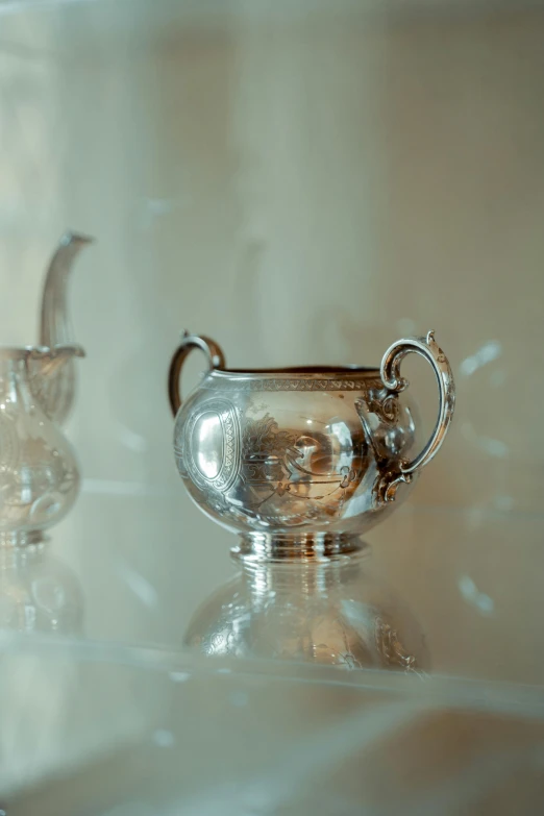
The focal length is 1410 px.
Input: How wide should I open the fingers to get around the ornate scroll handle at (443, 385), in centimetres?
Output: It's about 3.8 centimetres across.
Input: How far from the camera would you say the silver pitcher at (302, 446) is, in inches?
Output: It's about 31.0 inches away.
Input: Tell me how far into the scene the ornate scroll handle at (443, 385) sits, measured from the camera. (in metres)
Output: It's roughly 0.797 metres from the lens.
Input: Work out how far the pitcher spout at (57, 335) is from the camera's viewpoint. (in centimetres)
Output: Estimated at 99.1 centimetres.
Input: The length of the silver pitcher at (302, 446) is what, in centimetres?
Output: I make the silver pitcher at (302, 446) about 15.6 centimetres.
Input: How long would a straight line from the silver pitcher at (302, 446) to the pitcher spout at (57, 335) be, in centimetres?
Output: 27.3 centimetres or so.
